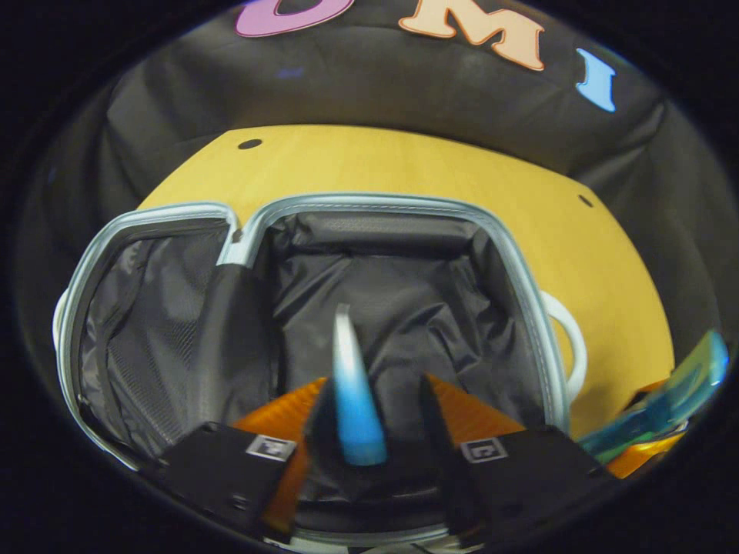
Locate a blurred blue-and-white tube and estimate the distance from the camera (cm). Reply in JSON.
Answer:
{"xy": [353, 393], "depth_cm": 12.9}

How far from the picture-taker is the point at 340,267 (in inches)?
8.69

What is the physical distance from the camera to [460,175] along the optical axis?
0.387 m

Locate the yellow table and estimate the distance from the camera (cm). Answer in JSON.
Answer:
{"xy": [427, 165], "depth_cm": 39.1}

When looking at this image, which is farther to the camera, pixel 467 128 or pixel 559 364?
pixel 467 128

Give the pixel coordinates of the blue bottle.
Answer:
(673, 399)

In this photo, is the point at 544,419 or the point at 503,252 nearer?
the point at 544,419

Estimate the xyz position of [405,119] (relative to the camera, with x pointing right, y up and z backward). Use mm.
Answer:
(75, 399, -440)

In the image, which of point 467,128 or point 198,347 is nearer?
point 198,347

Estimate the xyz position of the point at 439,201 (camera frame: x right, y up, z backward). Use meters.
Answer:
(0.061, 0.077, -0.203)

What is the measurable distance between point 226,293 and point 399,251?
152 mm

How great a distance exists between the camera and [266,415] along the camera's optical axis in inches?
3.43

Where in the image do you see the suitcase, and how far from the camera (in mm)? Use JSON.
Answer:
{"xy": [381, 202], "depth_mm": 199}

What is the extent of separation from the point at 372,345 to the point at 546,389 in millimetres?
140

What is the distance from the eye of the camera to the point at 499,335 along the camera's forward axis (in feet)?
0.577

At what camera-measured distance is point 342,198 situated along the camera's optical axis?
0.642 ft

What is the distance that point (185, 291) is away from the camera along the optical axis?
0.611 feet

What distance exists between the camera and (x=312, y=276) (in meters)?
0.213

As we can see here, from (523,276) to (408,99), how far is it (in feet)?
1.579

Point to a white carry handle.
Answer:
(570, 346)

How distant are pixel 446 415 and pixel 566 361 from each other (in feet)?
0.727

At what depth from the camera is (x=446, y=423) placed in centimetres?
8.1
